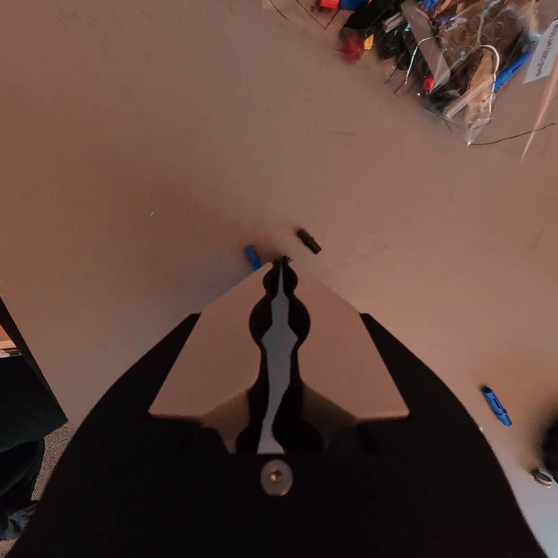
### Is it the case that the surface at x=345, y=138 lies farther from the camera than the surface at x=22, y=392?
No

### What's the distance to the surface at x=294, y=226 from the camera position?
Approximately 15.4 centimetres

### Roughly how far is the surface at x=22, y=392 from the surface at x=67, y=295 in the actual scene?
Approximately 25.9 centimetres

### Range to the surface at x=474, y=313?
Approximately 15.3 centimetres

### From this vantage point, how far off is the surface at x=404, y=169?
Approximately 14.8 centimetres

